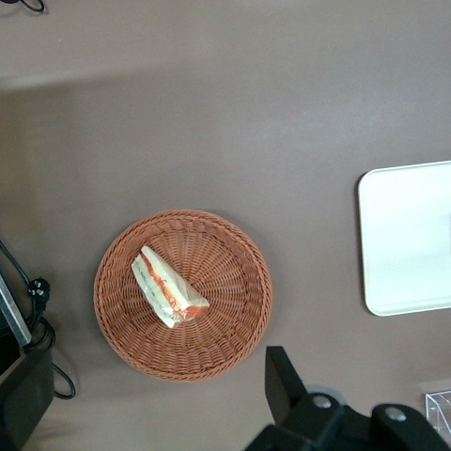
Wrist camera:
How distant is the sandwich at (168, 287) from the gripper fingertips?

Straight-line range from the fingertips to the sandwich at (168, 287): 15.2 in.

